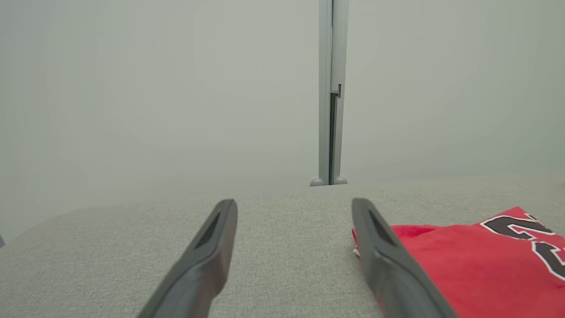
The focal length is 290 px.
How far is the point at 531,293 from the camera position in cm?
20.3

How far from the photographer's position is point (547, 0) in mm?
694

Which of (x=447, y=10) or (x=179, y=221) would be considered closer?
(x=179, y=221)

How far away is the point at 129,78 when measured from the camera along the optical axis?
73.1 cm

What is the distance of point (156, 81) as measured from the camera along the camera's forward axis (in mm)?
737

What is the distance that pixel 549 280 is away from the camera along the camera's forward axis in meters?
0.209

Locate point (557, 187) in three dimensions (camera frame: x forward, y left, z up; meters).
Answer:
(0.446, -0.468, -0.045)

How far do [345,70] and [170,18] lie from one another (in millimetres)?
431

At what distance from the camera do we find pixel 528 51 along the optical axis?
735 millimetres

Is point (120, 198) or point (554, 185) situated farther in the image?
point (120, 198)

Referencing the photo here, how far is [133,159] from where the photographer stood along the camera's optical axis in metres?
0.794

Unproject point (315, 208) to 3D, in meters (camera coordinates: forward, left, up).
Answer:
(0.414, -0.048, -0.072)

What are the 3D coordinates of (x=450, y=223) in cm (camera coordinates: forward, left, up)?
(34.9, -21.5, -8.1)

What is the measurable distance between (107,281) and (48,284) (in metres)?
0.068

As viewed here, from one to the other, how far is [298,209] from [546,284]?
0.284 metres

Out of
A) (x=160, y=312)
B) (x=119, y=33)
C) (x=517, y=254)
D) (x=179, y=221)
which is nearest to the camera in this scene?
(x=160, y=312)

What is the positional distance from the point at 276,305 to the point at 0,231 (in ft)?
3.295

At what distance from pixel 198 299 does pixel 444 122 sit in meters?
0.887

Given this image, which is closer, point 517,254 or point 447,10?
point 517,254

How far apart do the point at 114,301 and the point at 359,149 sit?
700mm

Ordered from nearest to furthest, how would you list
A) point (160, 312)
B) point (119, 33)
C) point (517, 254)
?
point (160, 312) < point (517, 254) < point (119, 33)

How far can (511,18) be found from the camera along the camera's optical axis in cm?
71.1

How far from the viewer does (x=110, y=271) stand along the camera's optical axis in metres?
0.311
